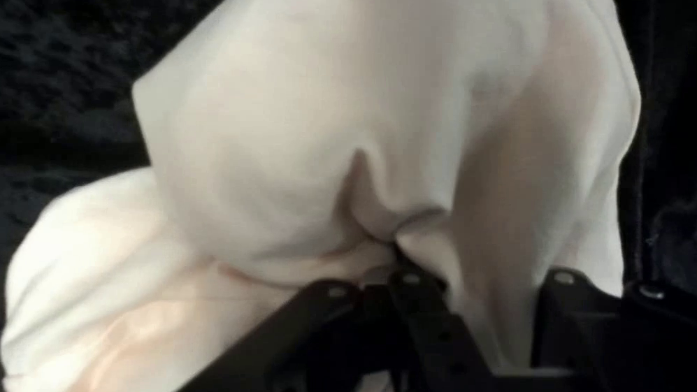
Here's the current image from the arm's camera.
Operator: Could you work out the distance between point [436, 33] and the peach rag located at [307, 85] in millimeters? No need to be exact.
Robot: 35
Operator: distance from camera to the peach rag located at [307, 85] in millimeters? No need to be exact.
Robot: 131
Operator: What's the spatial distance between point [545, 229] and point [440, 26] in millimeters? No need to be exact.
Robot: 61
